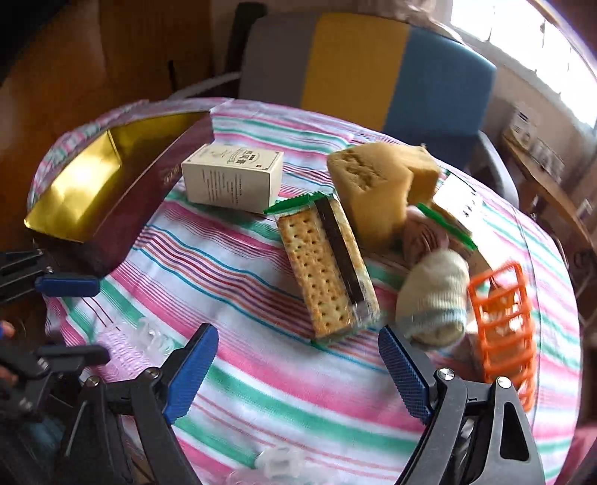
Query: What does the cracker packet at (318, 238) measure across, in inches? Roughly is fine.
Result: 2 in.
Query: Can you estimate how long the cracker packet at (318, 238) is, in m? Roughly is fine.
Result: 0.10 m.
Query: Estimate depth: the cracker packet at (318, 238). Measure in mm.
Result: 150 mm.
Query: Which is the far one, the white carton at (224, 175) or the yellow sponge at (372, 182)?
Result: The white carton.
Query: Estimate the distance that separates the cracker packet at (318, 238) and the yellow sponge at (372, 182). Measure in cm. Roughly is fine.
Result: 6 cm.
